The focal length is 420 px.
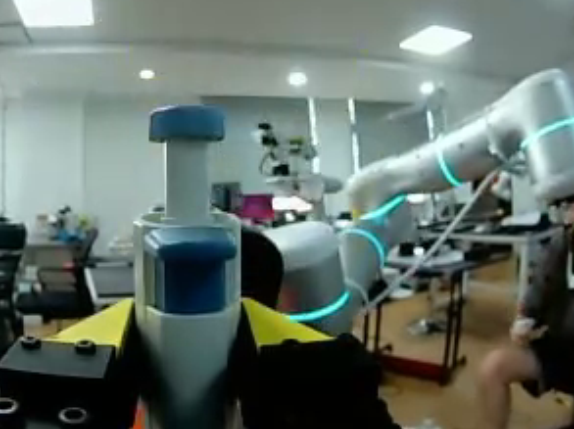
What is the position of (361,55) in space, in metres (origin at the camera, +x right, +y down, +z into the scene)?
(0.913, -1.754, 4.481)

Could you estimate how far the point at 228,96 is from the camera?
5.339 m

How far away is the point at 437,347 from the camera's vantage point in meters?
2.878

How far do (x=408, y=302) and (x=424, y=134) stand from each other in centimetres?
359.5

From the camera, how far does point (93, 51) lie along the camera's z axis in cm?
330.6

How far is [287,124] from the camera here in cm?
588.6

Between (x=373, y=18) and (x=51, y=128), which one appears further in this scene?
(x=51, y=128)

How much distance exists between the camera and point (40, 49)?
3.041m

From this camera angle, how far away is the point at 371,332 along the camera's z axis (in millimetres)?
3313

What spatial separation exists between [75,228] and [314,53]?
307.3cm

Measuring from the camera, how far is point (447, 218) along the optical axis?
502.6 cm

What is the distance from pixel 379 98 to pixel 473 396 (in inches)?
207.49

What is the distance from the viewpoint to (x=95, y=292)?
5.477ft

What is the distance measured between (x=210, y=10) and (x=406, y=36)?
2.120 meters

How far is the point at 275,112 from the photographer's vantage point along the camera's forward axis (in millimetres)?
5815

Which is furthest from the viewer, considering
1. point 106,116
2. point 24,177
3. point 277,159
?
point 106,116

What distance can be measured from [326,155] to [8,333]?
5.105 m

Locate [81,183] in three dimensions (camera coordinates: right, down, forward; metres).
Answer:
(-2.470, -0.337, 4.591)

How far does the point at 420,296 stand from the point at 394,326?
3.260 feet

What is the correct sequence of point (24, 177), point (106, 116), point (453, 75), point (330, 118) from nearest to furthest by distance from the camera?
point (24, 177) < point (106, 116) < point (453, 75) < point (330, 118)

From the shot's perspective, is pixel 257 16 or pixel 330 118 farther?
pixel 330 118

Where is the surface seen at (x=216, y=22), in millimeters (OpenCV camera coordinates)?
(-568, -1665, 3312)

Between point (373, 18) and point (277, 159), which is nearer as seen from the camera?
point (277, 159)
